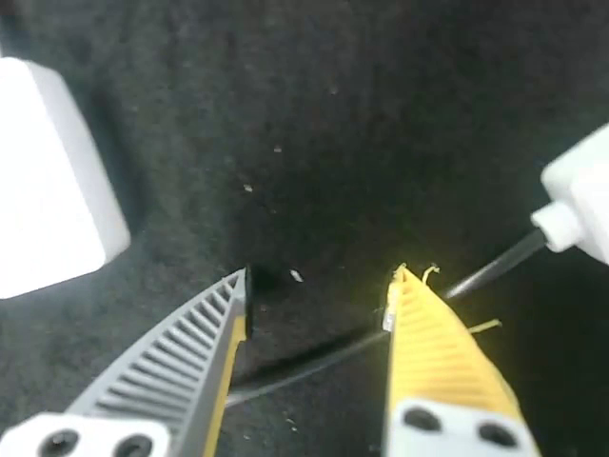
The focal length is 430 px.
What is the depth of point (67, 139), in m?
0.108
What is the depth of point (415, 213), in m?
0.124
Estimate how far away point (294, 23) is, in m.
0.114
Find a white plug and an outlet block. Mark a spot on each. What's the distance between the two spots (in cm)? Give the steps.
White plug: pixel (581, 201), depth ≈ 10.3 cm
Outlet block: pixel (48, 190), depth ≈ 10.5 cm
Difference in the image plane ≈ 12.8 cm
Depth difference = 10.5 - 10.3 = 0.2 cm
Straight-line distance = √(difference in the image plane² + depth difference²) = √(12.8² + 0.2²) = 12.8 cm
